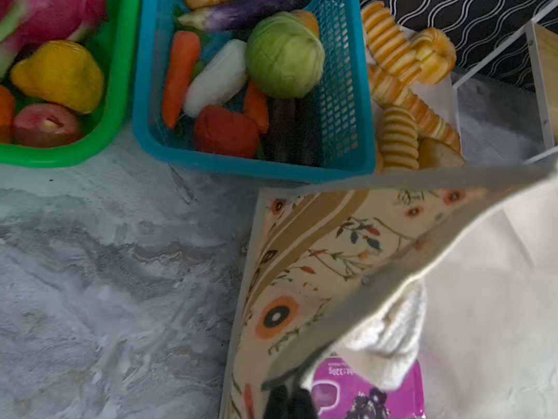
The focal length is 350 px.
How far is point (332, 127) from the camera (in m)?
0.47
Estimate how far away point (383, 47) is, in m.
0.58
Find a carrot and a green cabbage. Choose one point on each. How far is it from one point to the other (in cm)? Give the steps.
Carrot: pixel (186, 46), depth ≈ 42.0 cm
Green cabbage: pixel (284, 56), depth ≈ 39.9 cm
Offset across the image ≈ 11.9 cm
Depth offset = 42.0 - 39.9 = 2.1 cm
Total distance = √(offset across the image² + depth offset²) = √(11.9² + 2.1²) = 12.1 cm
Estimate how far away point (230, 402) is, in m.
0.13
